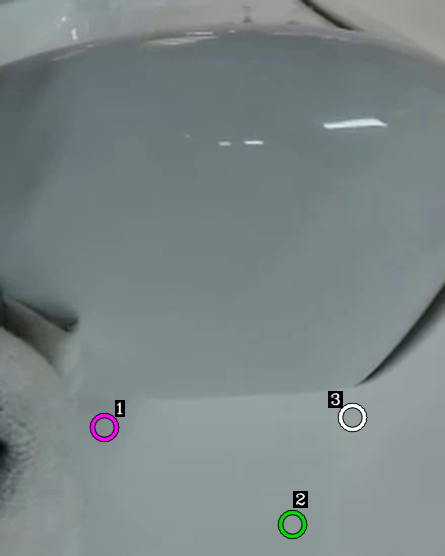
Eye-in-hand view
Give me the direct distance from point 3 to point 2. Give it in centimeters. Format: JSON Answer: {"result_cm": 14.0}
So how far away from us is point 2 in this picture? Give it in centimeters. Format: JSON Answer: {"result_cm": 25.7}
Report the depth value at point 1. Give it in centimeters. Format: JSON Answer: {"result_cm": 33.5}
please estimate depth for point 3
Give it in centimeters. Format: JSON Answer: {"result_cm": 32.6}
